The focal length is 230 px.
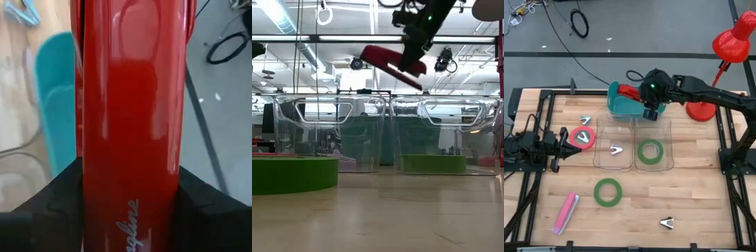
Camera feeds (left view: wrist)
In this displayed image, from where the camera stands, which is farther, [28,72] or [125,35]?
[28,72]

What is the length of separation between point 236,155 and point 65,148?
1.584 metres

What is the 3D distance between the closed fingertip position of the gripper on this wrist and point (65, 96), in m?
0.280

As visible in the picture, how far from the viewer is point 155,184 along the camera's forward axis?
0.239 feet

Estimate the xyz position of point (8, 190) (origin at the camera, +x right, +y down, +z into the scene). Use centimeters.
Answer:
(-16.1, 8.8, 29.4)

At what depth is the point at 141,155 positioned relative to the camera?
0.233 ft

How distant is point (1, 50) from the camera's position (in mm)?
336

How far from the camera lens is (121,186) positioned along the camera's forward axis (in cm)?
7.2

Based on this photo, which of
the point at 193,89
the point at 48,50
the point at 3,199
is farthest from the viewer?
the point at 193,89

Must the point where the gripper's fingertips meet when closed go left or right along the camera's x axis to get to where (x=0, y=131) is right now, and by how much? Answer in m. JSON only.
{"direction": "left", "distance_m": 0.177}

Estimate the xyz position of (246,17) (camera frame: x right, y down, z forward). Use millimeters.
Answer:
(1029, -931, 2091)

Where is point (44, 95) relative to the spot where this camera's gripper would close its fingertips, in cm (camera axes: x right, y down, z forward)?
(-12.2, -6.6, 22.8)

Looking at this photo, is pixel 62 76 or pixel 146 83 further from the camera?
pixel 62 76

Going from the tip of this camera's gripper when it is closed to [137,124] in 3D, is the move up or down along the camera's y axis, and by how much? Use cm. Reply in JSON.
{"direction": "up", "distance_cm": 2.0}

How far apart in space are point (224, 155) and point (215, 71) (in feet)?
2.122

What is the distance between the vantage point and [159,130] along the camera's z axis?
2.78 inches

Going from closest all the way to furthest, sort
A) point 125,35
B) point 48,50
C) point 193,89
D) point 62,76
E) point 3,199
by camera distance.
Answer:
point 125,35, point 48,50, point 3,199, point 62,76, point 193,89

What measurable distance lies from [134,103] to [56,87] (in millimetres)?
311

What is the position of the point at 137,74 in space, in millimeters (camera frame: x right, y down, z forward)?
(3, -15, 68)

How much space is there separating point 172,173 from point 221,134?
170.8cm

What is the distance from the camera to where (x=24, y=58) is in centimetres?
34.9

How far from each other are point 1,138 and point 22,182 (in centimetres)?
7.1

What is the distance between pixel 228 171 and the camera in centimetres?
159.4

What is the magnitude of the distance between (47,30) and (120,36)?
0.368 metres

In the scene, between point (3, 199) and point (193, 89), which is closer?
point (3, 199)

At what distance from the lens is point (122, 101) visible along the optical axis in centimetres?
6.8

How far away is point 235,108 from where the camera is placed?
179.3 centimetres
